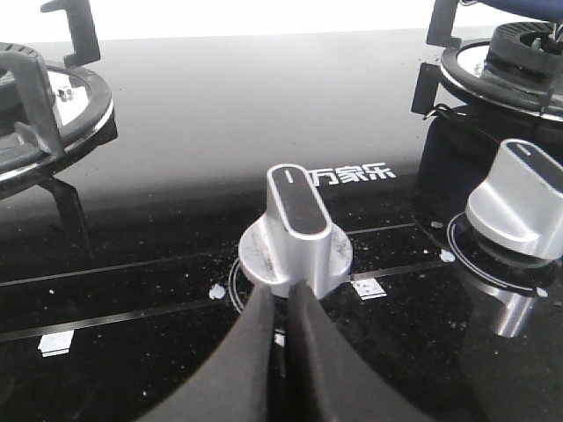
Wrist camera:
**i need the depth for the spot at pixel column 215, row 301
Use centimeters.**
Close to 16 centimeters.

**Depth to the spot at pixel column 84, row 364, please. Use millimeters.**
Looks like 137 millimeters.

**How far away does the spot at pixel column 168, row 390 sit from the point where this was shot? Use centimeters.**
Maybe 13 centimeters.

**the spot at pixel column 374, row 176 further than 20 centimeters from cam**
yes

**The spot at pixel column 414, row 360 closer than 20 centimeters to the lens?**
yes

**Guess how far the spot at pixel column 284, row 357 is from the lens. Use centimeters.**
Its depth is about 10 centimeters.

